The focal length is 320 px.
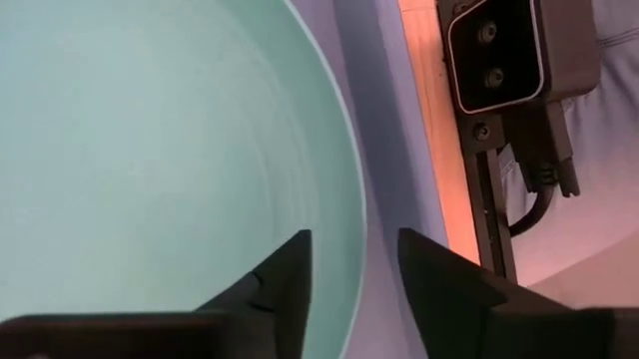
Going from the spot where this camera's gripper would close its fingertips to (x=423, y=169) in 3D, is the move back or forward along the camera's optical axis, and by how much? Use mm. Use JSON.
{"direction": "forward", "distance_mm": 23}

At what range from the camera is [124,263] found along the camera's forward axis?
124 mm

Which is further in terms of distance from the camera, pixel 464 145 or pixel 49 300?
pixel 464 145

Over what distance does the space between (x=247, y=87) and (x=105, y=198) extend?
0.069 m

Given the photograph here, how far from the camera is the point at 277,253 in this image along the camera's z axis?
86 millimetres

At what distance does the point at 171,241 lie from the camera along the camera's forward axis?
4.92 inches

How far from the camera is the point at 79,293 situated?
124 mm

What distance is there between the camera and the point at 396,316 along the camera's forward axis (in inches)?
6.13

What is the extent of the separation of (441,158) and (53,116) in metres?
0.164

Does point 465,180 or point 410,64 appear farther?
point 465,180

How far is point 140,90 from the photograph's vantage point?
0.121 m

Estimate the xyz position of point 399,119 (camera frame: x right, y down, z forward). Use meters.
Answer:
(0.031, -0.026, 0.130)

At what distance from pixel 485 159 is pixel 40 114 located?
0.192m

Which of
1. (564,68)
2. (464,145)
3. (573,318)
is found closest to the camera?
(573,318)

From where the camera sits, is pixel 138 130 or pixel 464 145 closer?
pixel 138 130

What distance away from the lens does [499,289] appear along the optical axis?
2.52 inches

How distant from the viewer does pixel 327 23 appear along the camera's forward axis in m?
0.143

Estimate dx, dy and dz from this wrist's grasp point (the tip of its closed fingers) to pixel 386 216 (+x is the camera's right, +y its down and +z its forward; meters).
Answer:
(0.019, -0.003, 0.038)

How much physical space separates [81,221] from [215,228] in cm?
5.0

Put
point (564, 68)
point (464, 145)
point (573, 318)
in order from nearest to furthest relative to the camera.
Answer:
point (573, 318), point (564, 68), point (464, 145)

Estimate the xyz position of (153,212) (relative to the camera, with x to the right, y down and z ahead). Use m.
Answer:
(-0.065, 0.012, 0.123)

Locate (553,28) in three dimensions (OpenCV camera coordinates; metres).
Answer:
(0.078, -0.052, 0.108)

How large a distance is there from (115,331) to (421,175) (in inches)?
4.62

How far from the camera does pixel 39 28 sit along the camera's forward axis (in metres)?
0.118

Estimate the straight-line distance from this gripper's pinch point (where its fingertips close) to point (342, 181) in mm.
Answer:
20

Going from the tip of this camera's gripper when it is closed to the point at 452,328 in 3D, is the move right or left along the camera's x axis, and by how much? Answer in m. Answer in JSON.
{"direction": "right", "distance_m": 0.019}

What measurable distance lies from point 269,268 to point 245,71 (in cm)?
7.8
